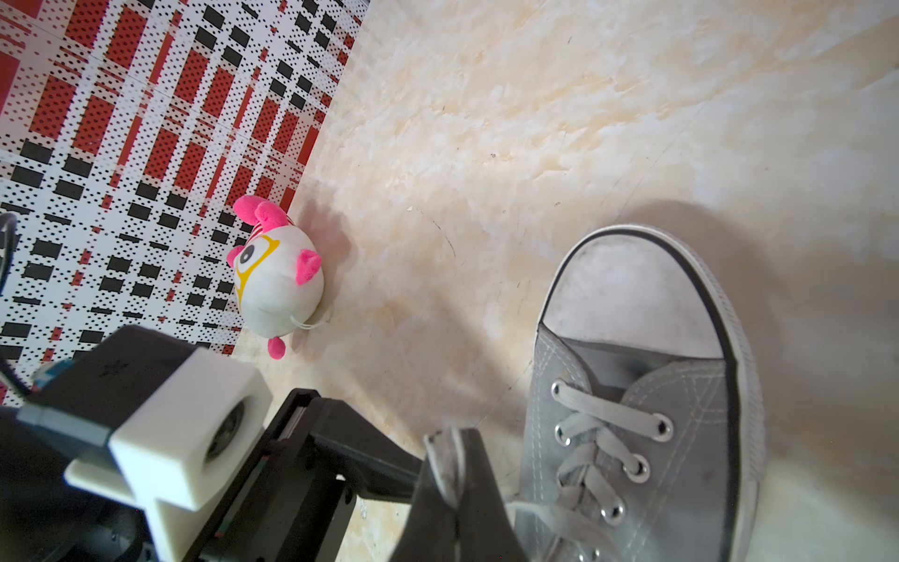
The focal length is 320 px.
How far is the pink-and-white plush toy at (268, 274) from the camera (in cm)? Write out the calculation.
Real size ≈ 9.4 cm
Edge pixels: (235, 283), (321, 262)
Size in pixels = sqrt((321 - 235)^2 + (283 - 262)^2) = 89 px
Depth = focal length * real size / size in pixels = 320 * 9.4 / 89 = 33.8 cm
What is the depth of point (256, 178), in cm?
56.0
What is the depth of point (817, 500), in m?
0.11
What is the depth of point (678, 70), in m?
0.18
